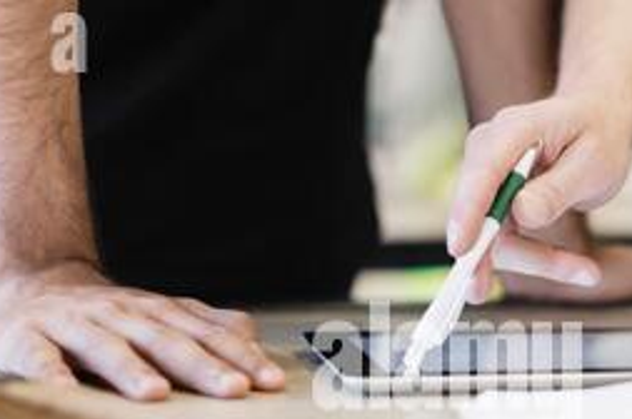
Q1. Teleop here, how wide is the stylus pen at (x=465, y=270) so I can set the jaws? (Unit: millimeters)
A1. 10 millimeters

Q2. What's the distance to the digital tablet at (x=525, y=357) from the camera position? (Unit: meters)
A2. 1.195 meters

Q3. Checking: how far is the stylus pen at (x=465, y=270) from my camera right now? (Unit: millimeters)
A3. 1162 millimeters

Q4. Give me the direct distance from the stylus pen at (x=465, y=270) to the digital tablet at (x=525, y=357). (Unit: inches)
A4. 2.5 inches

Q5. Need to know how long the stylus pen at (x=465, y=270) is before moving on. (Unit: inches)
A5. 5.2 inches

